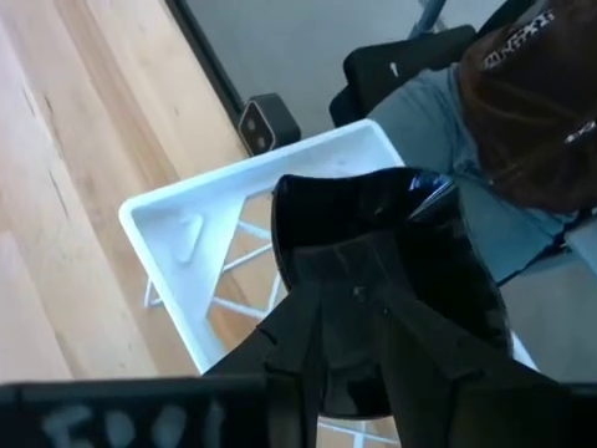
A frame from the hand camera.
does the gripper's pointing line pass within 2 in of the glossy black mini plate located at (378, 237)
yep
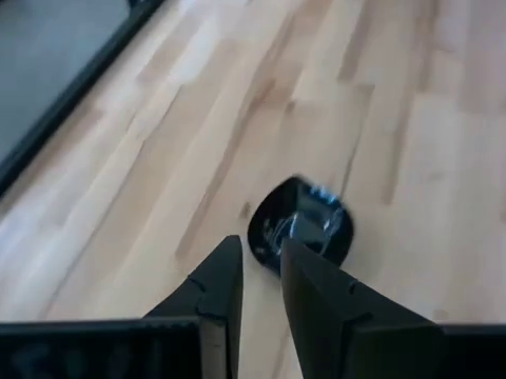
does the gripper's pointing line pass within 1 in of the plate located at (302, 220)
nope
